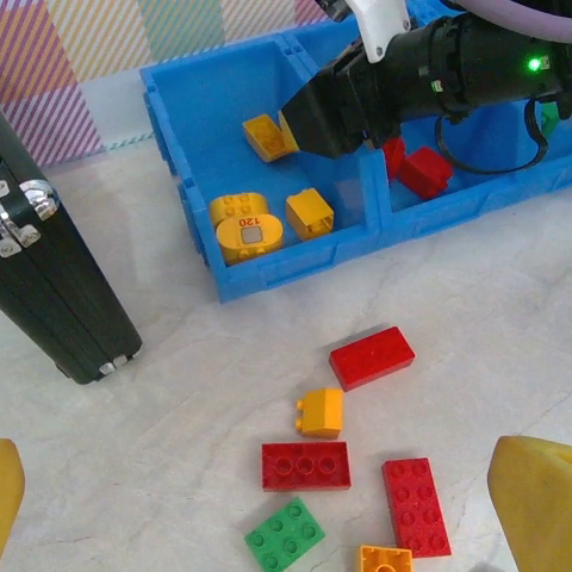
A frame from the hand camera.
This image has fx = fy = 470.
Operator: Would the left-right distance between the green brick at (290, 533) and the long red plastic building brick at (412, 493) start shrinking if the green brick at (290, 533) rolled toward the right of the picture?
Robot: yes
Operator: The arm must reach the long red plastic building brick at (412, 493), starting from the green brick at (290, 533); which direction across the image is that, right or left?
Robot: right
